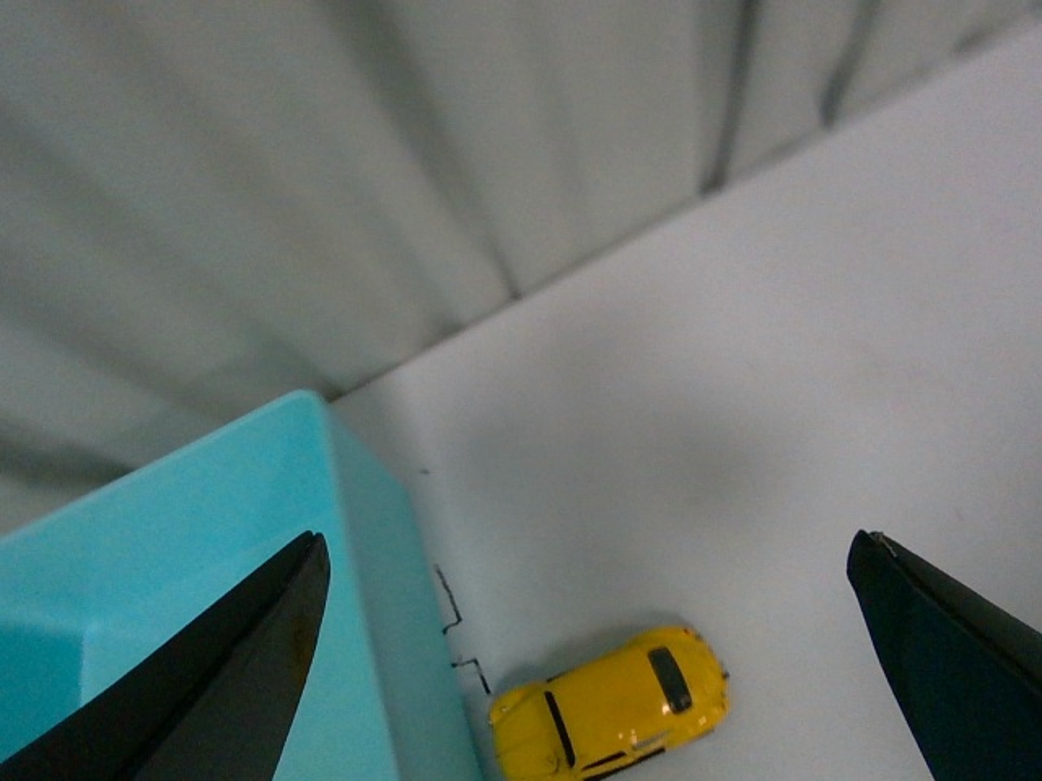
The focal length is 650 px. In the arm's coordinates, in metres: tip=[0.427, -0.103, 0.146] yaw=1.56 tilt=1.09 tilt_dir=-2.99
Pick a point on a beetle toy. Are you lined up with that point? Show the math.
Beetle toy: at (609, 703)
Where the gripper would land if lowered straight down: (678, 692)
Offset right in the picture ≈ -0.027 m
Offset up in the picture ≈ -0.004 m
Picture right, in the arm's axes = (cos(yaw), sin(yaw)) = (cos(1.56), sin(1.56)) = (0.011, 1.000)
Picture up, in the arm's axes = (-sin(yaw), cos(yaw)) = (-1.000, 0.011)
Move = offset right × picture right + offset up × picture up = -0.027 × (0.011, 1.000) + (-0.004) × (-1.000, 0.011) = (0.004, -0.027) m
Goal = tip + move = (0.427, -0.103) + (0.004, -0.027) = (0.431, -0.130) m
Length of the move = √(0.004² + (-0.027)²) = 0.027 m
Lined up (within 0.02 m)? 0.027 ≥ 0.02, so no
